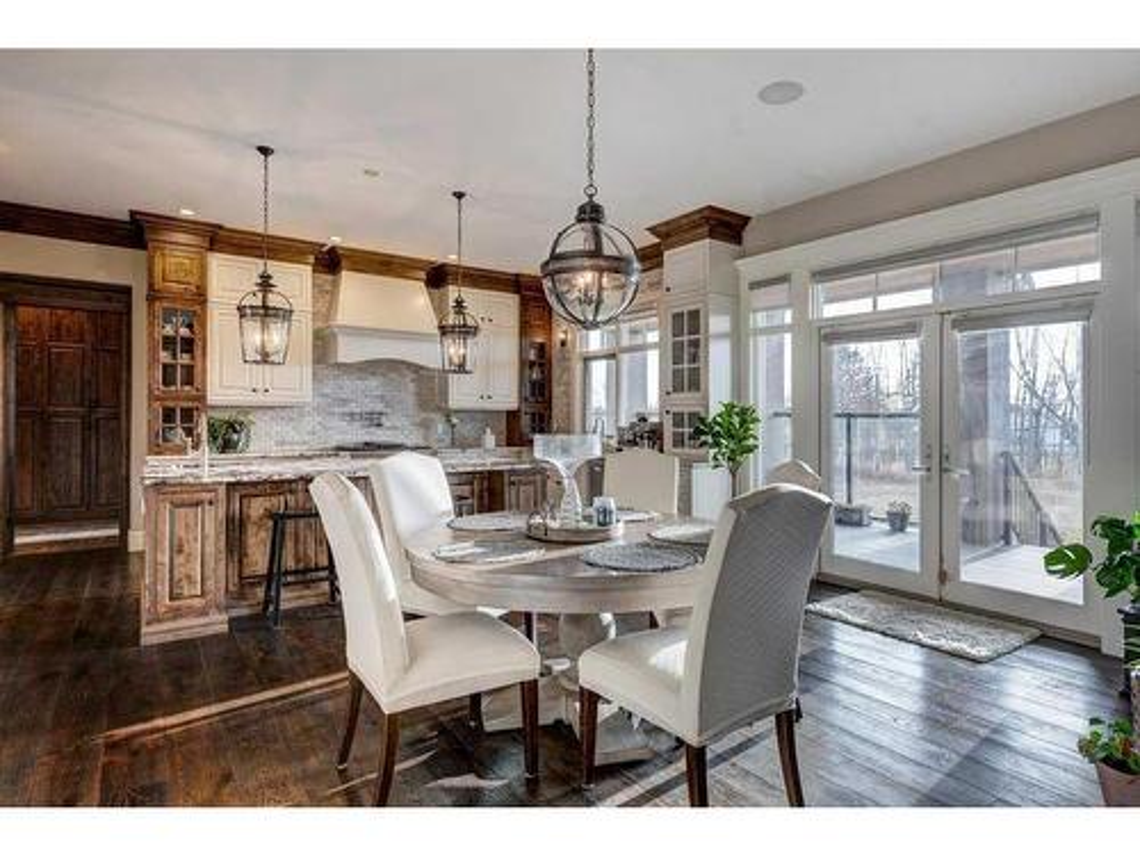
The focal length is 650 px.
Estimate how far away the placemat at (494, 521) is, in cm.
283.1
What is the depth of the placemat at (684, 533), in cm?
256.3
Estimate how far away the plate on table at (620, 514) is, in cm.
307.2
